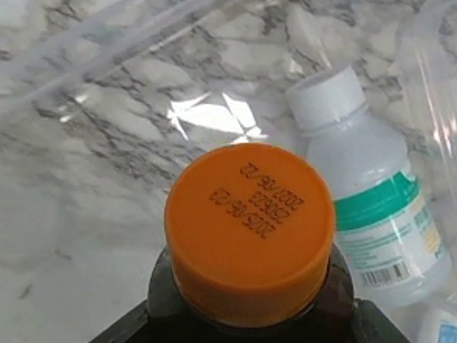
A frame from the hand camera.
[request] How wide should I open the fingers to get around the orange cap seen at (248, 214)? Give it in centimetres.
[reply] 2.7 centimetres
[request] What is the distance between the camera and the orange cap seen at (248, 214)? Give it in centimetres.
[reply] 10.1 centimetres
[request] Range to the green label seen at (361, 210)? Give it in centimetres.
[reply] 24.2 centimetres
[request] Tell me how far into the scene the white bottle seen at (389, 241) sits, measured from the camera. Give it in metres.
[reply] 0.246 metres
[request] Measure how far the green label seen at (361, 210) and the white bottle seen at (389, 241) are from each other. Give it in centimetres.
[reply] 1.8 centimetres
